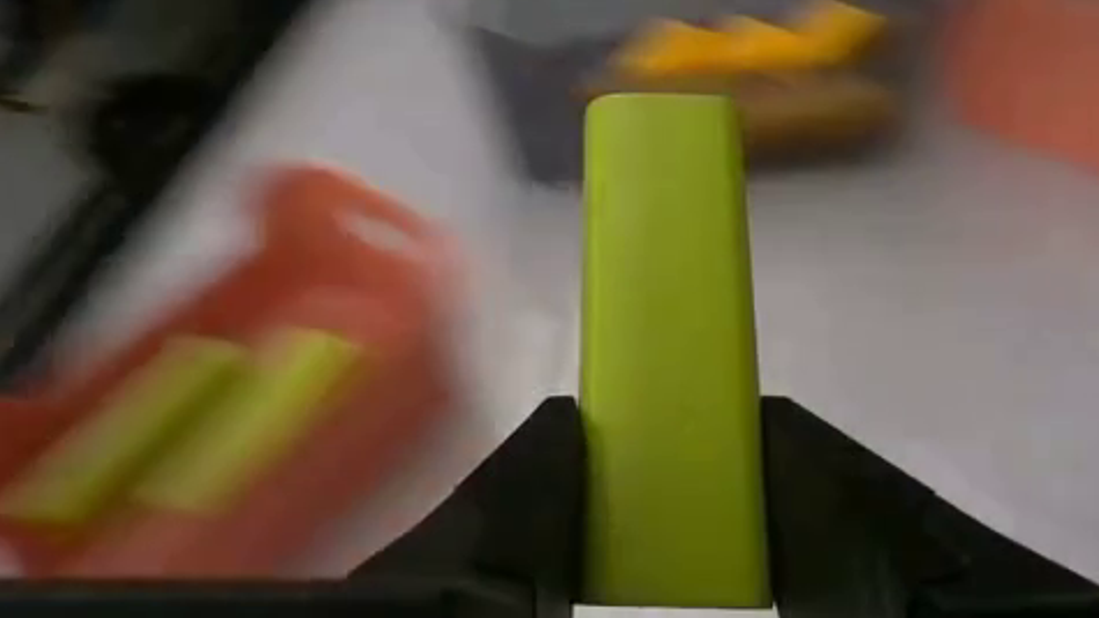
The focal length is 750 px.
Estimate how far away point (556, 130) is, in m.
0.319
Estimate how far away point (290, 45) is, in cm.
44.8
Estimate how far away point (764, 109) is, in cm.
30.9
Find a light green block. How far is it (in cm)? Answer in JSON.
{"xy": [669, 371], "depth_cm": 9.8}
